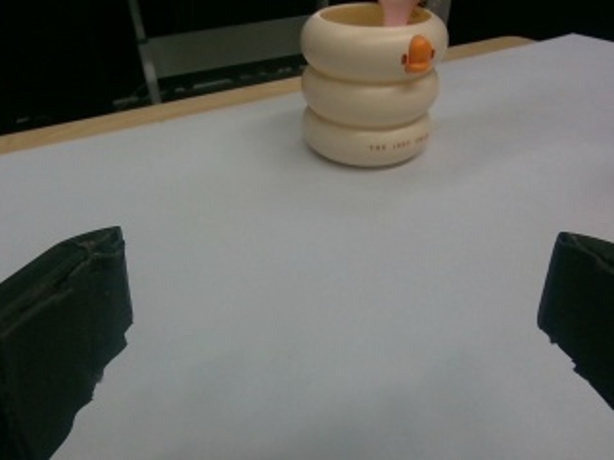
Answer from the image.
Depth of the spot at (210, 85) from the viewer? (in inches) Tell me briefly.

Depth: 71.8 inches.

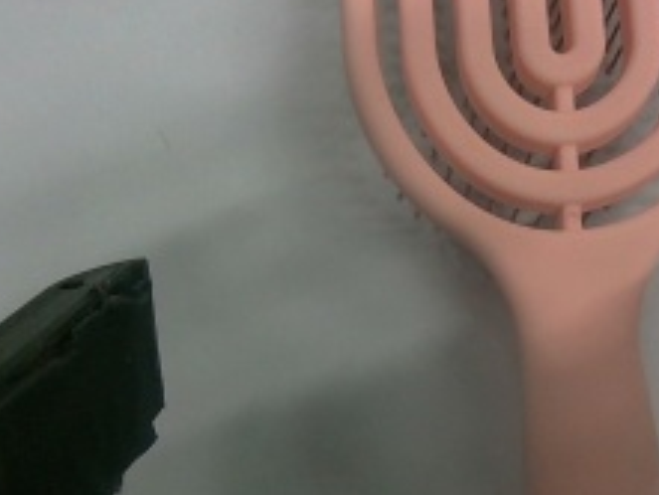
Depth of the spot at (10, 195) from the viewer? (in inches) Tell me briefly.

Depth: 6.0 inches.

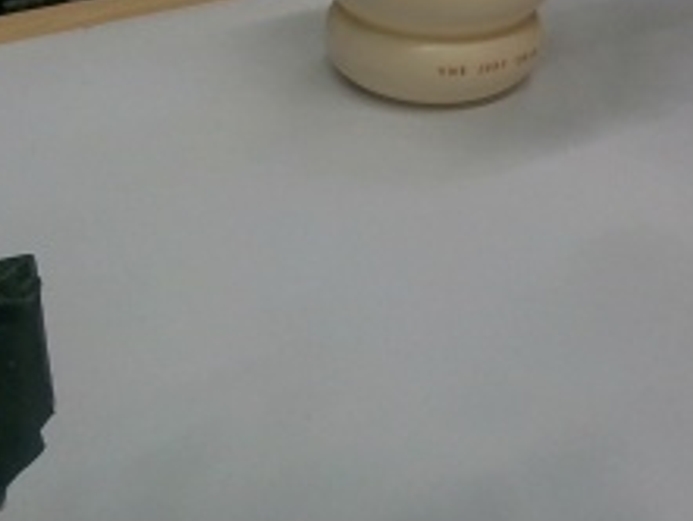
Depth of the spot at (148, 296) from the viewer? (in inches) Tell me briefly.

Depth: 8.6 inches.

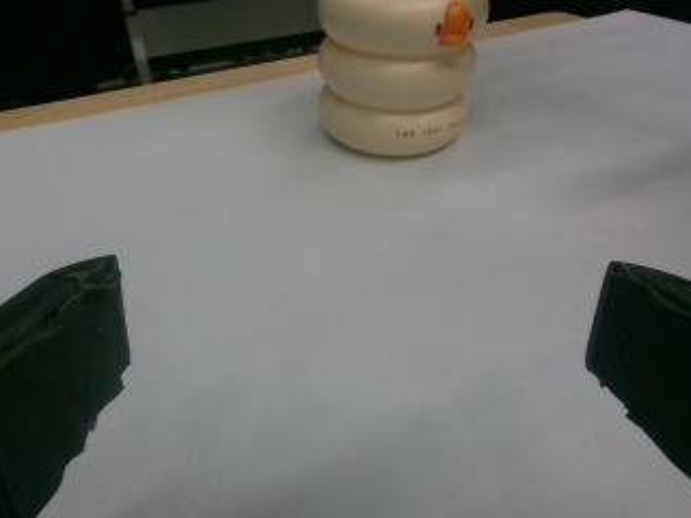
Depth of the spot at (76, 322) from the viewer? (in inches) Tell me briefly.

Depth: 2.7 inches.

